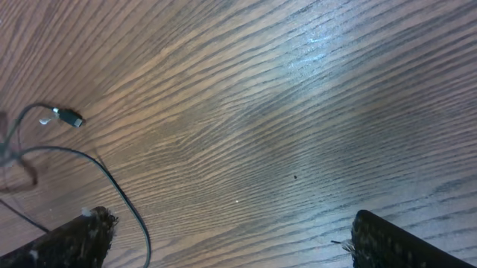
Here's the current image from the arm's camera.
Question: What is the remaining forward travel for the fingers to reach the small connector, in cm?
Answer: ~17.3cm

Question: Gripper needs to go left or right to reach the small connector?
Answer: left

